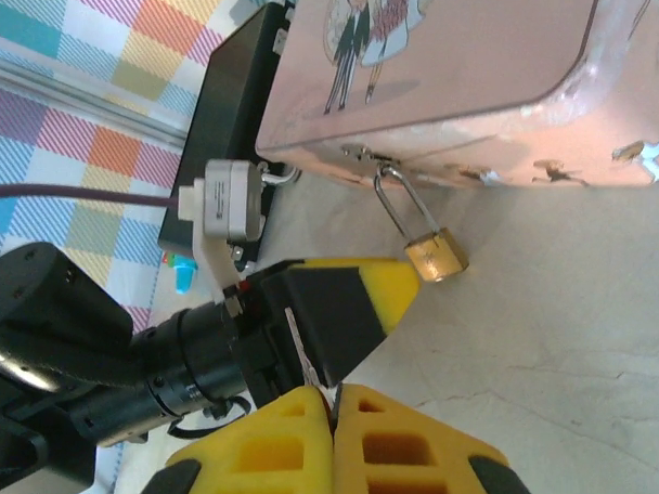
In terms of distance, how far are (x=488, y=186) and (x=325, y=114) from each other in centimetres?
10.3

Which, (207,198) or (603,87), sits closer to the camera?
(603,87)

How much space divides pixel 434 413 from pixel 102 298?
188 mm

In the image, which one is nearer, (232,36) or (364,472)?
(364,472)

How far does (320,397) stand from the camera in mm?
84

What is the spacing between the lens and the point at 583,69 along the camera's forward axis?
12.7 cm

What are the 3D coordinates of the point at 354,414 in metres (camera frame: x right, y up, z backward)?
(0.005, -0.030, -0.077)

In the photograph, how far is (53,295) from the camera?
0.184 m

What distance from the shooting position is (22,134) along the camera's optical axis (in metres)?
0.783

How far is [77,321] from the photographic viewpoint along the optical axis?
192 mm

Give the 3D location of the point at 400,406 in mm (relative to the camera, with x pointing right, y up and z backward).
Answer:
(13, -29, -78)

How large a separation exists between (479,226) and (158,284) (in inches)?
26.71

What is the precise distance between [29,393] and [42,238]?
0.693 meters

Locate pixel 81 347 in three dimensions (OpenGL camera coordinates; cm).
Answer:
(-11.6, -4.7, -19.6)

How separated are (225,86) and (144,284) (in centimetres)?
51.8

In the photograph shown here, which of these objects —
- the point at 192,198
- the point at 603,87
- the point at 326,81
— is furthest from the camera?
the point at 326,81

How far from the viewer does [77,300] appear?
0.194 m

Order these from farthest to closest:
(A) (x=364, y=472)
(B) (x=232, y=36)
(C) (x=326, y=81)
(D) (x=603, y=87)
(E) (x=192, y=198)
(B) (x=232, y=36) > (C) (x=326, y=81) > (E) (x=192, y=198) > (D) (x=603, y=87) > (A) (x=364, y=472)

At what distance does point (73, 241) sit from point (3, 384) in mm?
701

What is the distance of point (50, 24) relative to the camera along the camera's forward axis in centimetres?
67.5

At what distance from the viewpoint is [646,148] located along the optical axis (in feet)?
0.527

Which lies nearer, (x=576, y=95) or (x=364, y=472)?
(x=364, y=472)

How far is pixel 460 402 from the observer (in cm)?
22.9
